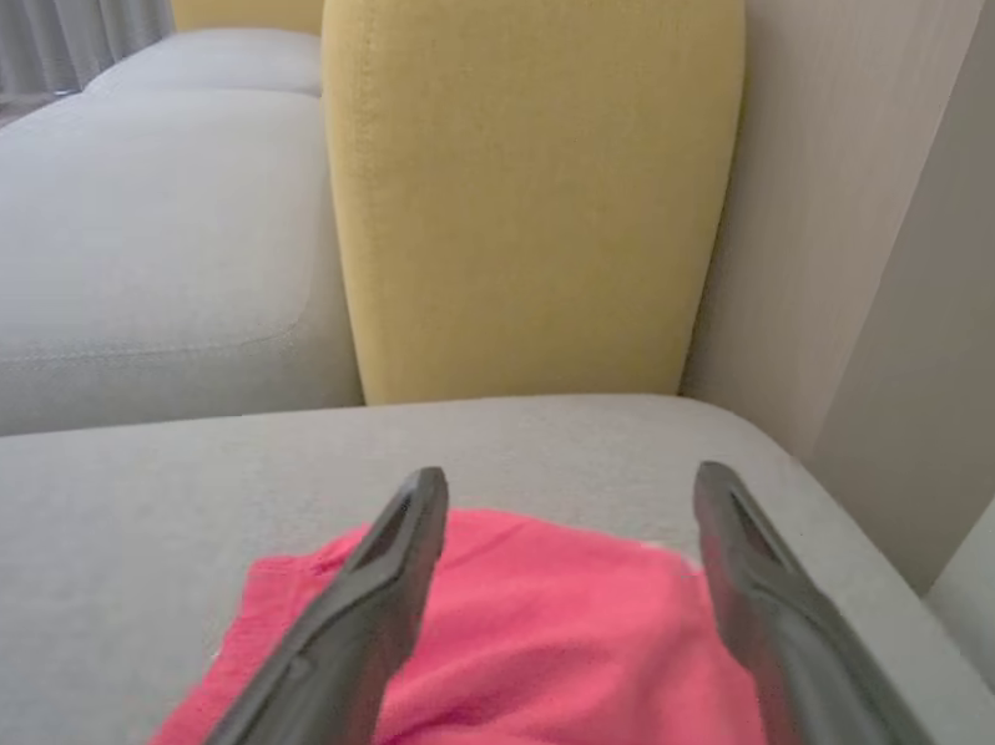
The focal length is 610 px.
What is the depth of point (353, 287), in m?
0.505
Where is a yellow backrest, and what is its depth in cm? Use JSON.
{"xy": [536, 54], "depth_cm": 39.3}
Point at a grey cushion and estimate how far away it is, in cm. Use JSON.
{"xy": [4, 574], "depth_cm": 25.4}
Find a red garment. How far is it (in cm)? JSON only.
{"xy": [569, 720], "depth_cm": 15.6}
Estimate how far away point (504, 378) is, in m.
0.533
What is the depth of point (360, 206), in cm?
44.8
